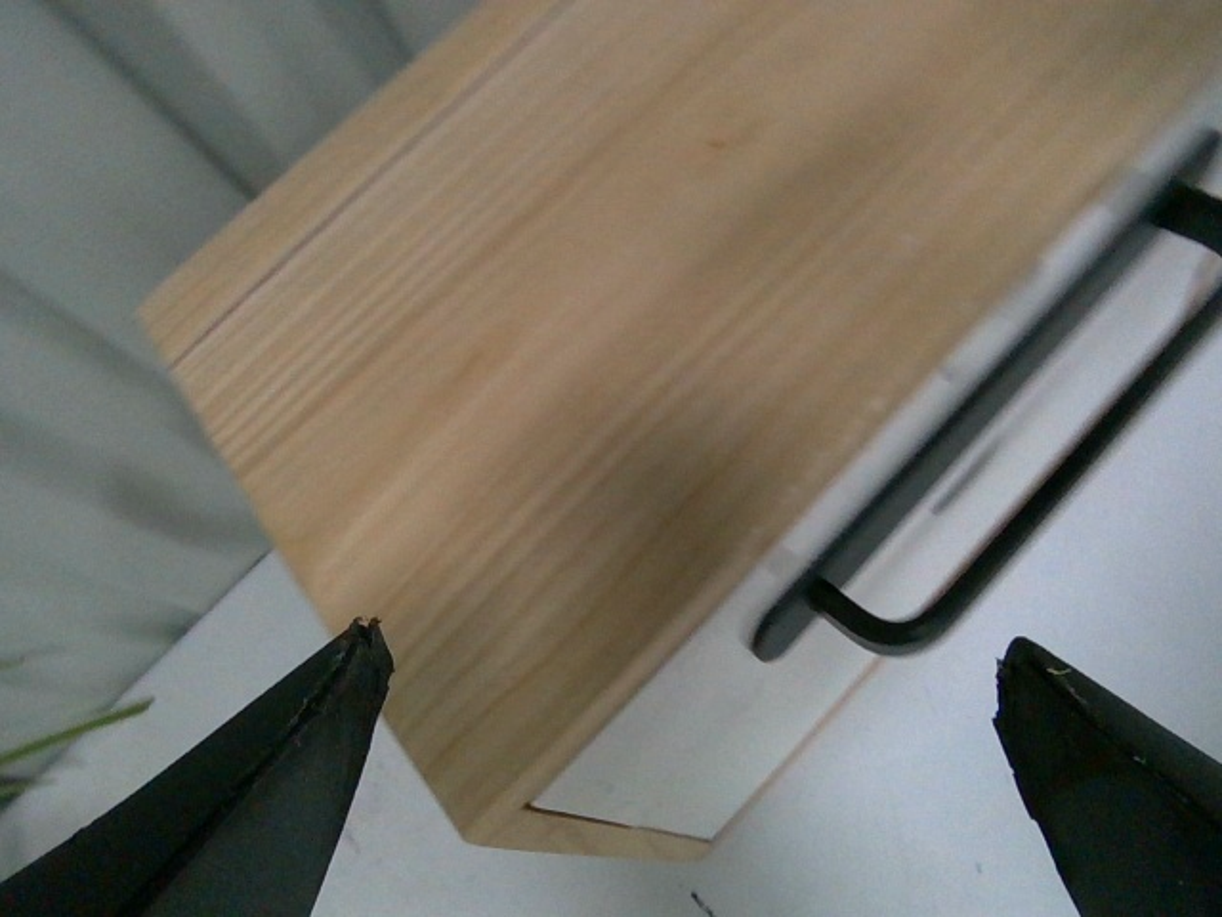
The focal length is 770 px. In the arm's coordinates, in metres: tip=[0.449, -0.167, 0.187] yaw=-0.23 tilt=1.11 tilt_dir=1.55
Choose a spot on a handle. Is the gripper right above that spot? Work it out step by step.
Handle: at (1186, 211)
Spot straight below the gripper: (865, 839)
Gap right in the image ≈ 0.115 m
Gap up in the image ≈ 0.123 m
Image right, in the arm's axes = (cos(yaw), sin(yaw)) = (cos(-0.23), sin(-0.23)) = (0.974, -0.228)
Image up, in the arm's axes = (-sin(yaw), cos(yaw)) = (0.228, 0.974)
Move = gap right * image right + gap up * image up = 0.115 * (0.974, -0.228) + 0.123 * (0.228, 0.974) = (0.140, 0.094) m
Target = tip + move = (0.449, -0.167) + (0.140, 0.094) = (0.589, -0.073) m
Distance to move = sqrt(0.140^2 + 0.094^2) = 0.169 m
Lined up (within 0.02 m)? 0.169 >= 0.02, so no
